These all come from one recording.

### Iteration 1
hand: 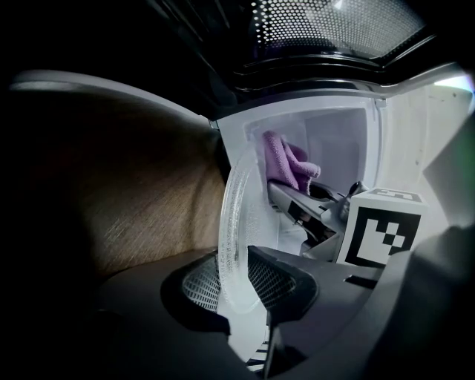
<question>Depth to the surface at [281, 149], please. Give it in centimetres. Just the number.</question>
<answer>14.1</answer>
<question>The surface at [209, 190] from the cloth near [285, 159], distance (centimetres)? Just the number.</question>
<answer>11.0</answer>

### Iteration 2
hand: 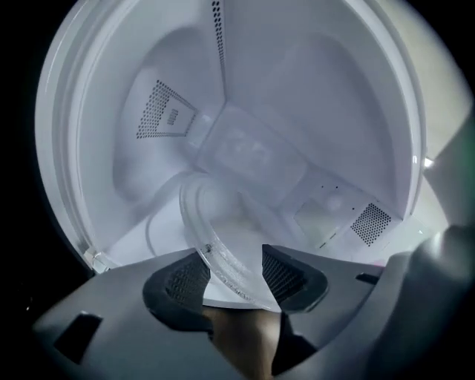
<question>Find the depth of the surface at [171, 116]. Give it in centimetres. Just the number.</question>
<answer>11.0</answer>
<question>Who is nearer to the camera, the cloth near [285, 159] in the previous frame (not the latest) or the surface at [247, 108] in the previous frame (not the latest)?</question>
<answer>surface at [247, 108] in the previous frame (not the latest)</answer>
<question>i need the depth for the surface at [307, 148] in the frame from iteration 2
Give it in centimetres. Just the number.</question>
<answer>22.2</answer>
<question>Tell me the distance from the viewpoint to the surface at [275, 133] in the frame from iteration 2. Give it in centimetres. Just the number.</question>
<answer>24.4</answer>
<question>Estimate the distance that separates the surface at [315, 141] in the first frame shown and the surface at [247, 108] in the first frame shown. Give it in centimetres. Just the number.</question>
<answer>29.9</answer>
